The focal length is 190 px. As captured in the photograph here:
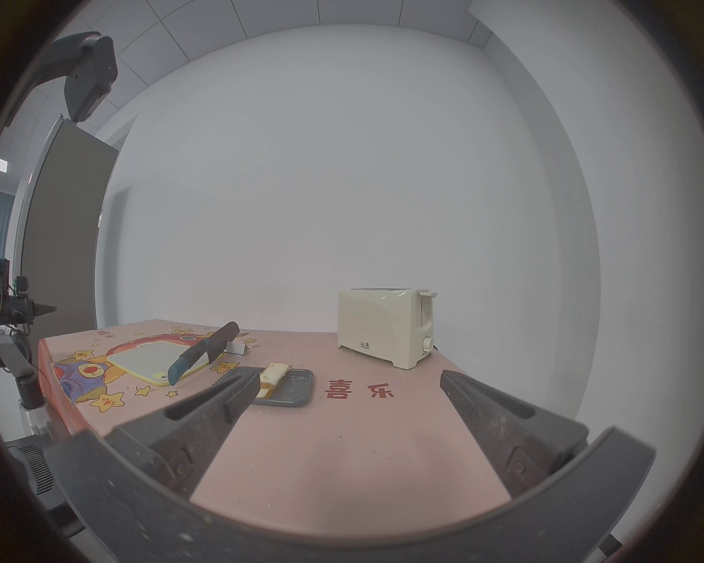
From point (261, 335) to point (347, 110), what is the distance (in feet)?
3.268

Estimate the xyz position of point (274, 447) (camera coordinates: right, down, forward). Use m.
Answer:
(-0.082, 0.179, 0.155)

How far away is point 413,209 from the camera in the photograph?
0.664m

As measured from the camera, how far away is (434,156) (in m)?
0.666

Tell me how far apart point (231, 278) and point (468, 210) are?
0.974m

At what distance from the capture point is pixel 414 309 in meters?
0.365

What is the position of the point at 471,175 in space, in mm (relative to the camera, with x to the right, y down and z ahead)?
(516, -454, 662)

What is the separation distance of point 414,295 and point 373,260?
0.318 m

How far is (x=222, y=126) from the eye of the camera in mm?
683

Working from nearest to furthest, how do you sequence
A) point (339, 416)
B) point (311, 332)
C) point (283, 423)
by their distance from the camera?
1. point (283, 423)
2. point (339, 416)
3. point (311, 332)

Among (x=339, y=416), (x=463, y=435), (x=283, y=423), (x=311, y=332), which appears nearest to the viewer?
(x=463, y=435)

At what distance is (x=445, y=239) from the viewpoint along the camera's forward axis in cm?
66.0

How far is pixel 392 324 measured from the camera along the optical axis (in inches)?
14.93

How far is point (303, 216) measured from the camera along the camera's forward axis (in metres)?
0.669

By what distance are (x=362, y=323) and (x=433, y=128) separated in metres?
0.887

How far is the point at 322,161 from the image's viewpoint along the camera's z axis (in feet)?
2.202

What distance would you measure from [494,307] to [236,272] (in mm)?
1031

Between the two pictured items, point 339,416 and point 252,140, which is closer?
point 339,416

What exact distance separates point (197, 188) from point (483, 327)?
1.384 m

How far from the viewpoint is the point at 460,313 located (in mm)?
656

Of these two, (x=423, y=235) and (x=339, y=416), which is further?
(x=423, y=235)

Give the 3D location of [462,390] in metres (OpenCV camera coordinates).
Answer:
(0.053, 0.052, 0.075)

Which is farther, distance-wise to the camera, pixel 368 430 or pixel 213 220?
pixel 213 220
